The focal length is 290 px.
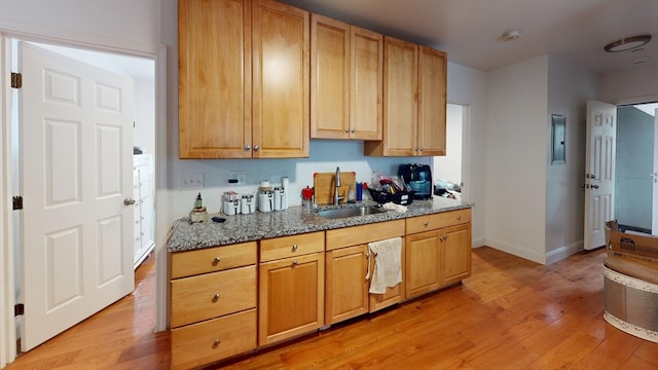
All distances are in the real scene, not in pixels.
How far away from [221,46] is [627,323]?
356 cm

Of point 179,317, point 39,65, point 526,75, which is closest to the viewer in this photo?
point 179,317

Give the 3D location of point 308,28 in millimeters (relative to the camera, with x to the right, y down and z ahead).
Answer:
(-153, -1193, 2242)

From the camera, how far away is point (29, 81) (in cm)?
188

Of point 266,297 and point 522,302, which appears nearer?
point 266,297

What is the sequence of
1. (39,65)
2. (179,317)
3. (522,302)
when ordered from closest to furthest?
(179,317) < (39,65) < (522,302)

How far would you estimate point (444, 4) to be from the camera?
7.66 ft

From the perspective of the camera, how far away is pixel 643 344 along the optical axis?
207 cm

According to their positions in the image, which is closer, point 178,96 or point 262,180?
point 178,96

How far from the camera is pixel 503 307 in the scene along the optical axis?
8.41 ft

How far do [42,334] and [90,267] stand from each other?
491mm

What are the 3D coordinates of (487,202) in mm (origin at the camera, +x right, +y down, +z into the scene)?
(2252, 255, 4180)

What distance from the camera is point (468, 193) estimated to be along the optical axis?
159 inches

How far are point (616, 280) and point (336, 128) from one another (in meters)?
2.49

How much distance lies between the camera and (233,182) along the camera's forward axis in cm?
234

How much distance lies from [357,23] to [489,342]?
2776 mm

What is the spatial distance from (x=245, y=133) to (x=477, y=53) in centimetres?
291

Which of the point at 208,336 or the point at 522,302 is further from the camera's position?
the point at 522,302

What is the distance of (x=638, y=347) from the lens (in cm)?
204

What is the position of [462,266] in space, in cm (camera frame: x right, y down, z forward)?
(129, 79, 286)

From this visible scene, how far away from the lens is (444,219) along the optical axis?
267 centimetres

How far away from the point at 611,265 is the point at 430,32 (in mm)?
2529

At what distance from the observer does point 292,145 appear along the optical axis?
2.23 m
